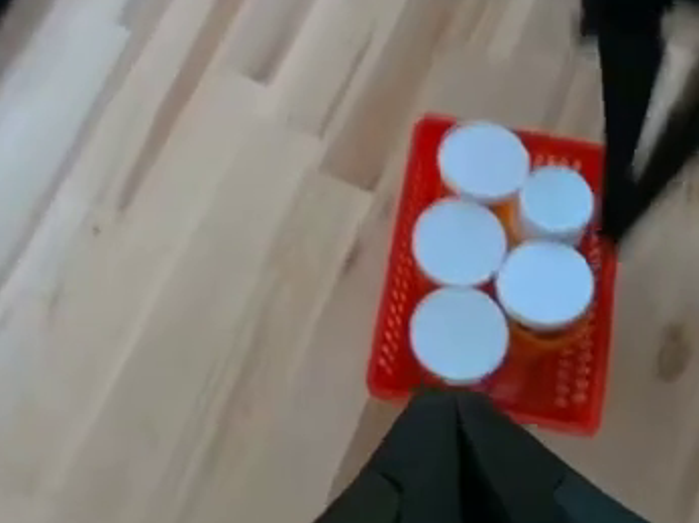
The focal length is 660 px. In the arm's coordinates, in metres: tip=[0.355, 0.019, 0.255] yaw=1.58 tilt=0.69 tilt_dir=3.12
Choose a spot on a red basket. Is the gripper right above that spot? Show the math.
Red basket: pixel (550, 390)
Going straight down, the gripper lands at: (406, 502)
Gap right in the image ≈ 0.068 m
Gap up in the image ≈ 0.049 m
Image right, in the arm's axes = (cos(yaw), sin(yaw)) = (cos(1.58), sin(1.58)) = (-0.009, 1.000)
Image up, in the arm's axes = (-sin(yaw), cos(yaw)) = (-1.000, -0.009)
Move = gap right × image right + gap up × image up = 0.068 × (-0.009, 1.000) + 0.049 × (-1.000, -0.009) = (-0.050, 0.068) m
Target = tip + move = (0.355, 0.019) + (-0.050, 0.068) = (0.305, 0.087) m
Length of the move = √((-0.050)² + 0.068²) = 0.084 m
Lined up (within 0.02 m)? 0.084 ≥ 0.02, so no
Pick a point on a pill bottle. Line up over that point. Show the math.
Pill bottle: pixel (556, 198)
Going straight down, the gripper lands at: (406, 502)
Gap right in the image ≈ 0.072 m
Gap up in the image ≈ 0.138 m
Image right, in the arm's axes = (cos(yaw), sin(yaw)) = (cos(1.58), sin(1.58)) = (-0.009, 1.000)
Image up, in the arm's axes = (-sin(yaw), cos(yaw)) = (-1.000, -0.009)
Move = gap right × image right + gap up × image up = 0.072 × (-0.009, 1.000) + 0.138 × (-1.000, -0.009) = (-0.139, 0.071) m
Target = tip + move = (0.355, 0.019) + (-0.139, 0.071) = (0.216, 0.090) m
Length of the move = √((-0.139)² + 0.071²) = 0.156 m
Lined up before moving (within 0.02 m)? 0.156 ≥ 0.02, so no
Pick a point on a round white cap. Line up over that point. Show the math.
Round white cap: pixel (483, 158)
Going straight down, the gripper lands at: (406, 502)
Gap right in the image ≈ 0.037 m
Gap up in the image ≈ 0.162 m
Image right, in the arm's axes = (cos(yaw), sin(yaw)) = (cos(1.58), sin(1.58)) = (-0.009, 1.000)
Image up, in the arm's axes = (-sin(yaw), cos(yaw)) = (-1.000, -0.009)
Move = gap right × image right + gap up × image up = 0.037 × (-0.009, 1.000) + 0.162 × (-1.000, -0.009) = (-0.162, 0.036) m
Target = tip + move = (0.355, 0.019) + (-0.162, 0.036) = (0.193, 0.055) m
Length of the move = √((-0.162)² + 0.036²) = 0.166 m
Lined up before moving (within 0.02 m)? 0.166 ≥ 0.02, so no
